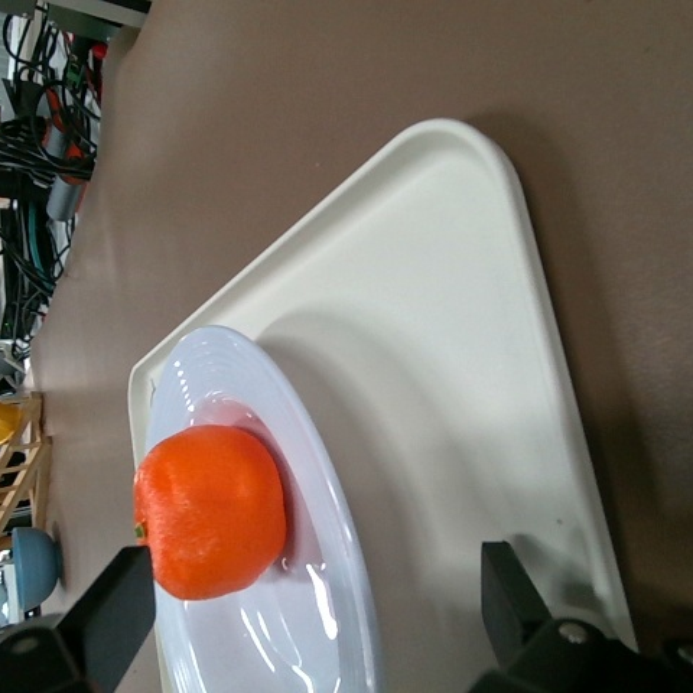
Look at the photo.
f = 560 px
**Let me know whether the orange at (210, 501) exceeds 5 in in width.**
No.

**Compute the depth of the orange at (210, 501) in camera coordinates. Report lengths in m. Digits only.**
0.213

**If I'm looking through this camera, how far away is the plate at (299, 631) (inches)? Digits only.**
9.8

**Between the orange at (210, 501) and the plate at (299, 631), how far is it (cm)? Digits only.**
8.3

